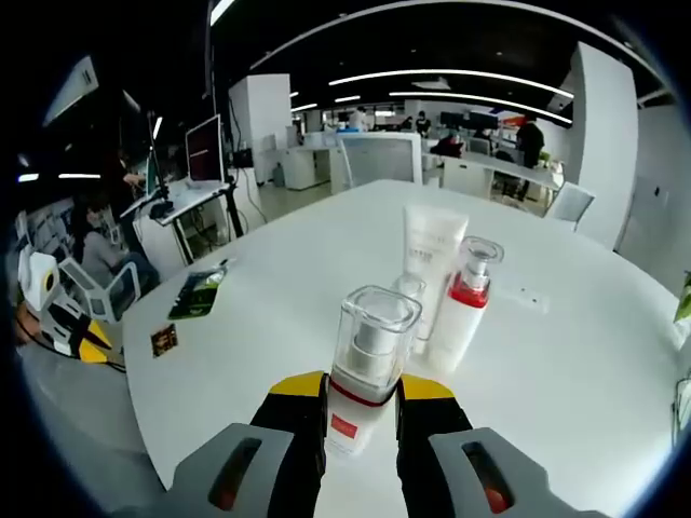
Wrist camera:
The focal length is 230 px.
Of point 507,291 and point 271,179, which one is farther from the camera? point 271,179
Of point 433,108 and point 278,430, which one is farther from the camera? point 433,108
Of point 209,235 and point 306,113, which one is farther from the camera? point 306,113
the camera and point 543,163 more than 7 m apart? no
